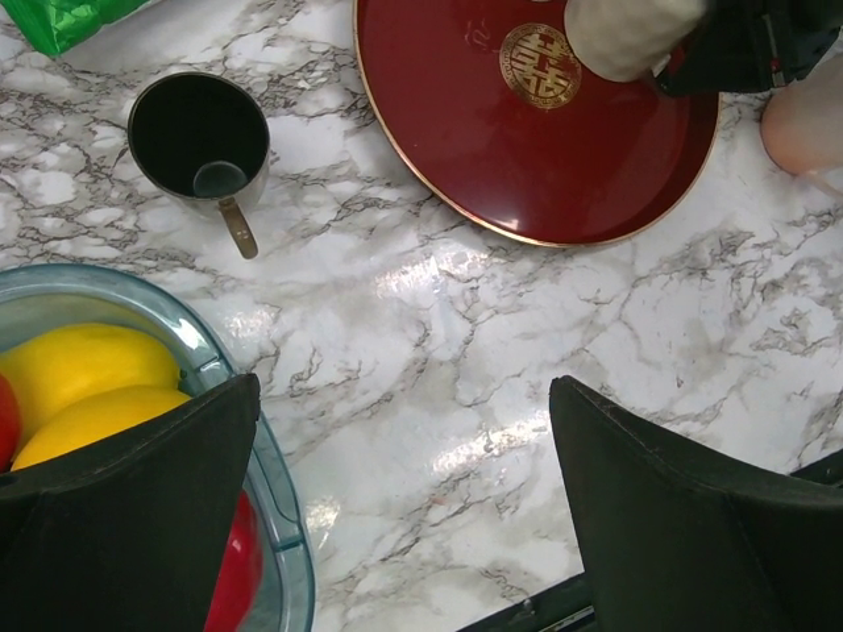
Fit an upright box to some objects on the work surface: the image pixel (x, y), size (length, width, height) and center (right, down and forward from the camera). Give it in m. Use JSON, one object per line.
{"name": "dark metallic mug", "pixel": [200, 138], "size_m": [0.084, 0.066, 0.085], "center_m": [-0.115, -0.083, 0.303]}

